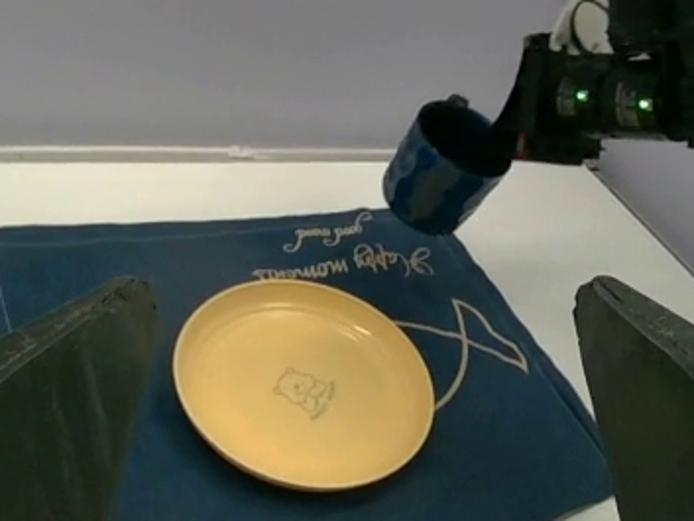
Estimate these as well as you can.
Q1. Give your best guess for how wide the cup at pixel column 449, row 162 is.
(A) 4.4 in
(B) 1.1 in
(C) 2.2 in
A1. A

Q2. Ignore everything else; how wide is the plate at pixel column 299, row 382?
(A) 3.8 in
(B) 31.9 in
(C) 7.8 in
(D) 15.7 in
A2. C

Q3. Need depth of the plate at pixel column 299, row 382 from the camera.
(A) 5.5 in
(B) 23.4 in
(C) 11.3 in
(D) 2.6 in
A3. B

